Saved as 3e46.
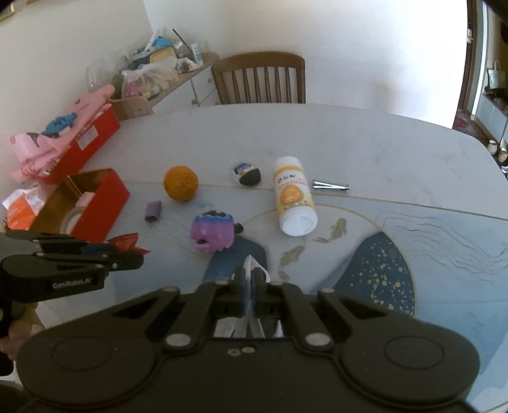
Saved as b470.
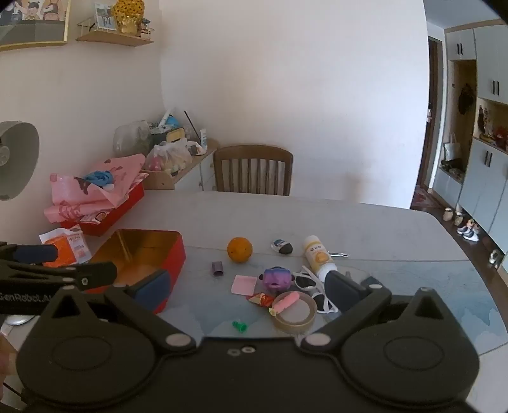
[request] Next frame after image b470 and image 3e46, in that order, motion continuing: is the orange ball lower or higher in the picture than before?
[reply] higher
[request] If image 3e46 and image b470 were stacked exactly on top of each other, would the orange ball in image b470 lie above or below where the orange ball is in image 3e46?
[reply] below
